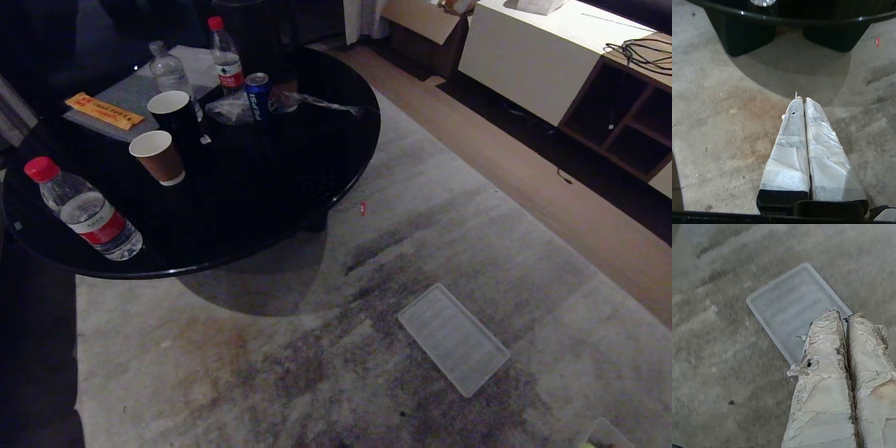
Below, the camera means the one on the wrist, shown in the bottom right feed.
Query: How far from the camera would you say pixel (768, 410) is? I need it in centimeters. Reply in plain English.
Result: Pixel (768, 410) sits 67.7 centimeters from the camera.
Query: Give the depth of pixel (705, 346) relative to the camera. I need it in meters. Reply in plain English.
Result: Relative to the camera, pixel (705, 346) sits at a depth of 0.762 meters.
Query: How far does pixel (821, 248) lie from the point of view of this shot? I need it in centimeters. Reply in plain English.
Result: The camera is separated from pixel (821, 248) by 82.9 centimeters.
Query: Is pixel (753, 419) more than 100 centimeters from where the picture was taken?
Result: No
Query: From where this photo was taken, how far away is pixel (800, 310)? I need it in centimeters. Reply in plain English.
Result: From where the picture was taken, pixel (800, 310) is about 76.0 centimeters away.
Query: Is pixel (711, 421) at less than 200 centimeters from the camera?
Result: Yes
